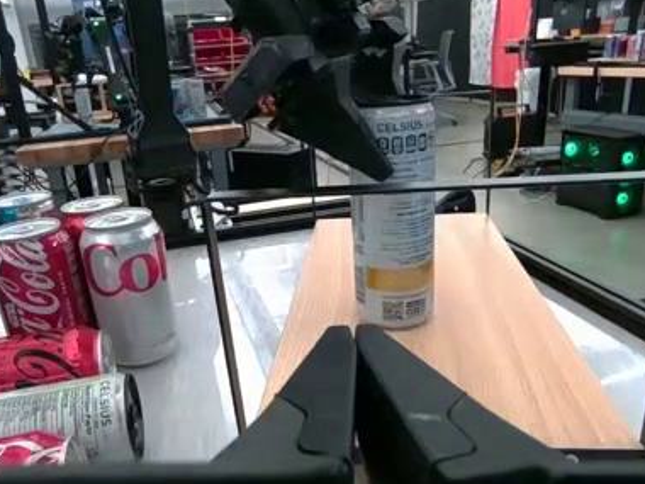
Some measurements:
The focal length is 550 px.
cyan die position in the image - Not in frame.
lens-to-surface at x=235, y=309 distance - 54.9cm.
